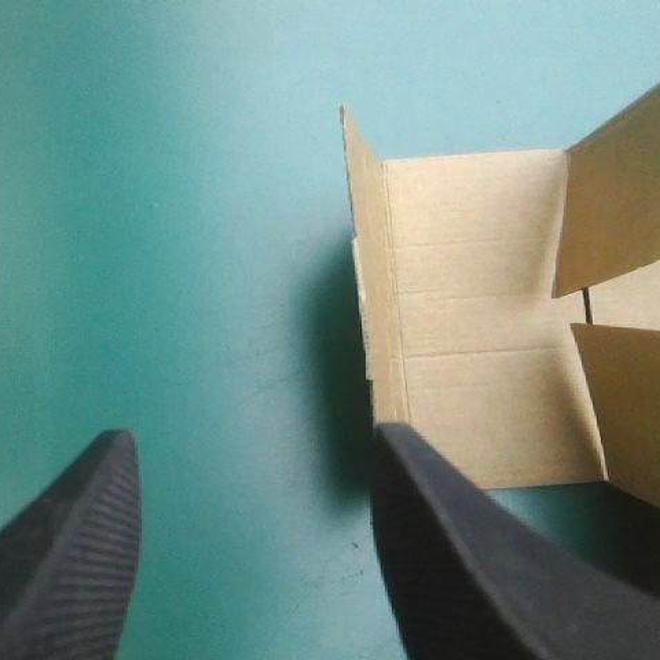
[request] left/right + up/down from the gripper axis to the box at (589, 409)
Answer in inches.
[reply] The sideways and vertical offset from the gripper's axis to the box at (589, 409) is 6.9 in to the right and 4.3 in down.
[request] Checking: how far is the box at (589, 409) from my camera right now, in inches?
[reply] The box lies at roughly 14.0 in from the camera.
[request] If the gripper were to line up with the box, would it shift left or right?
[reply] To bring the tool in line with the box, nudge it right.
